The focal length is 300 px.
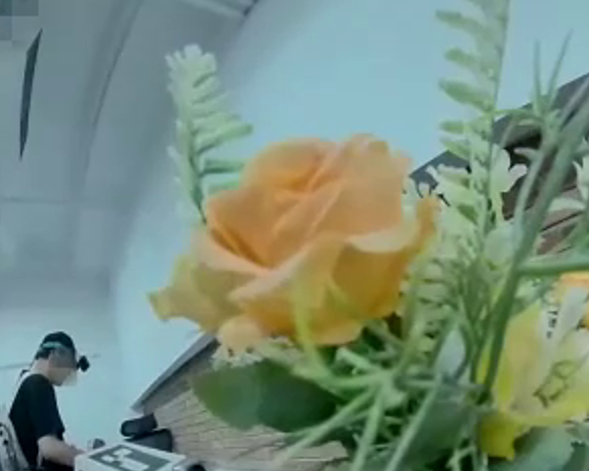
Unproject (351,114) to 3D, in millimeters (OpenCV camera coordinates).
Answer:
(125, -308, 783)

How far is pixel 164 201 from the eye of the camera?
191.2cm

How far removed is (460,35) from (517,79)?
0.626 feet

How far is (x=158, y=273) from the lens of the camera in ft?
6.328

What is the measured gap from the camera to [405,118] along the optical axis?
0.645m

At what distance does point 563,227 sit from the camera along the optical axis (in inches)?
17.39

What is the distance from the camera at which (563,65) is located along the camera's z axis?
387mm

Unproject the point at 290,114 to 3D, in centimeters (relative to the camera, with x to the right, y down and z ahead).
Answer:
(-2.7, -37.2, 99.7)

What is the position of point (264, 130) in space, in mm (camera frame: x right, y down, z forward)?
(-112, -351, 1107)

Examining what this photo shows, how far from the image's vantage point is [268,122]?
1095 millimetres

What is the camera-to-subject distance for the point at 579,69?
0.362 meters

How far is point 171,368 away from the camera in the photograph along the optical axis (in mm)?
1907

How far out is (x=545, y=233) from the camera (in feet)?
1.542
